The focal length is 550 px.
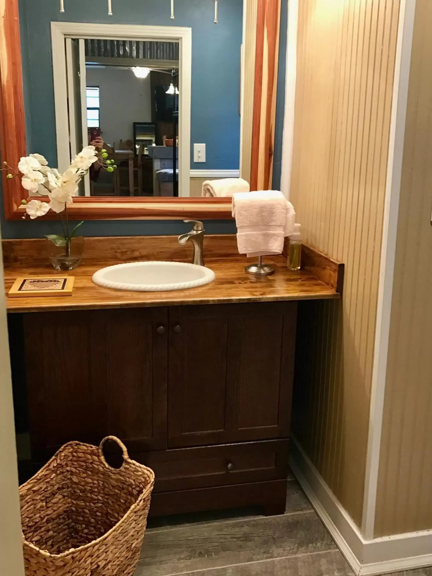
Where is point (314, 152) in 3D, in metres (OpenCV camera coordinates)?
(0.35, -0.48, 1.94)

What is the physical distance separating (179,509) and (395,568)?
0.71 metres

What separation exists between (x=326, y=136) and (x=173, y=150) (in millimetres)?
588

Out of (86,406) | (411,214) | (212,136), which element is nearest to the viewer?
(411,214)

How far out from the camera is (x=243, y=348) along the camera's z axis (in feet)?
5.87

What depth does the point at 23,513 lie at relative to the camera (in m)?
1.60

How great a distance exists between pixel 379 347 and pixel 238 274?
1.93 feet

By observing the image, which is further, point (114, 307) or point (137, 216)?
point (137, 216)

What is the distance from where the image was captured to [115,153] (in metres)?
2.03

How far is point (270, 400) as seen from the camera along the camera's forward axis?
1.86 meters

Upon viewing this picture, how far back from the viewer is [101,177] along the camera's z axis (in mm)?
2058

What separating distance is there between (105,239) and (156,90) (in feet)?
1.91

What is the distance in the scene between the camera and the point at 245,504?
1.93 meters

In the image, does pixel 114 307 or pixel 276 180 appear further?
pixel 276 180

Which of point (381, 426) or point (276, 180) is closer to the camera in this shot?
point (381, 426)

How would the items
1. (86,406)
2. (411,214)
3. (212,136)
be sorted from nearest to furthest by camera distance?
(411,214)
(86,406)
(212,136)

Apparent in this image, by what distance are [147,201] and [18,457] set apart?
1.13m

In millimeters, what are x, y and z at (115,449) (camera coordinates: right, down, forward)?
(-323, 521, 1791)

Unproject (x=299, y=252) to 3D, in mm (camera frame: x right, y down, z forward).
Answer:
(303, -128, 1990)

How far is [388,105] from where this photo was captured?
56.2 inches

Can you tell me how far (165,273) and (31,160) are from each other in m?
0.61

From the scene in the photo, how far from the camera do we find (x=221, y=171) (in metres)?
2.15

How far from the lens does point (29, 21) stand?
1876 mm
